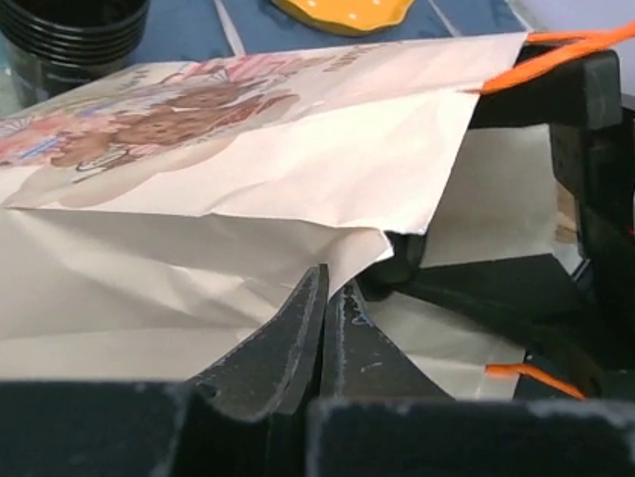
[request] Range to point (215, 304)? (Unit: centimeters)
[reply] 17.9 cm
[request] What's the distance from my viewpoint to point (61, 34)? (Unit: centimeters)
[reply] 33.9 cm
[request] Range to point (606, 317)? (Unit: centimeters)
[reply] 21.3 cm
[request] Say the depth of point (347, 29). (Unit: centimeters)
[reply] 58.3 cm
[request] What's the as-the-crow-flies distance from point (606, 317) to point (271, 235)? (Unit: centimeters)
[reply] 13.5 cm
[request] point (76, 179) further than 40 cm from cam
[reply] no
